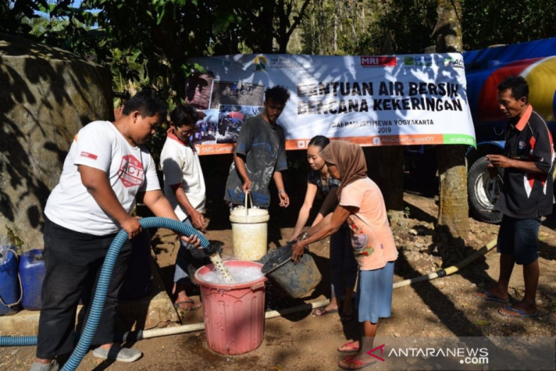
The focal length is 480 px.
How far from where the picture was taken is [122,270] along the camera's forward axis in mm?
3480

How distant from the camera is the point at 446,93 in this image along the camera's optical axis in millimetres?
6156

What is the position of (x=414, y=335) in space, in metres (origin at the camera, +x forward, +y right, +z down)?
(3.97, 1.14, 1.25)

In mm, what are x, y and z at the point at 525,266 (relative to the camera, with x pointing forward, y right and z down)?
(4078, 2117, 692)

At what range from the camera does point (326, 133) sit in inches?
235

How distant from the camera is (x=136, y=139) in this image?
3293 mm

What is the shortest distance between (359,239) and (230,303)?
1049mm

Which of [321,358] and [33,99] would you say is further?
[33,99]

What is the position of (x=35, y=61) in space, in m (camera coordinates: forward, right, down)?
(4.34, -2.21, -1.13)

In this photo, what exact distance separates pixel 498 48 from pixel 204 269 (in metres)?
7.19

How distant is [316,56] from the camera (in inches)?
237

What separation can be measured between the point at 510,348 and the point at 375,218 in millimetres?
1583

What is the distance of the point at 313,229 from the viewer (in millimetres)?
3641

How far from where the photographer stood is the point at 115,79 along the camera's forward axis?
40.2 feet

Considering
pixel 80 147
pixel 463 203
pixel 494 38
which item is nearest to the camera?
pixel 80 147

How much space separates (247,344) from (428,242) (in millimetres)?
3288

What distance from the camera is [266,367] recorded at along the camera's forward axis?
3.52m

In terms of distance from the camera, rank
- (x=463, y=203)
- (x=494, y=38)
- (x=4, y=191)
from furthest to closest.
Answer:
(x=494, y=38), (x=463, y=203), (x=4, y=191)

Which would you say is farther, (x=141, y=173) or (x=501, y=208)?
(x=501, y=208)

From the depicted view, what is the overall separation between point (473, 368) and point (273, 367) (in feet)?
4.66

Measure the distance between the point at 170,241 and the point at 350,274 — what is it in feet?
10.6

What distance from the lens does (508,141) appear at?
13.8ft

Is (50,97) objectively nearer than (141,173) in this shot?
No
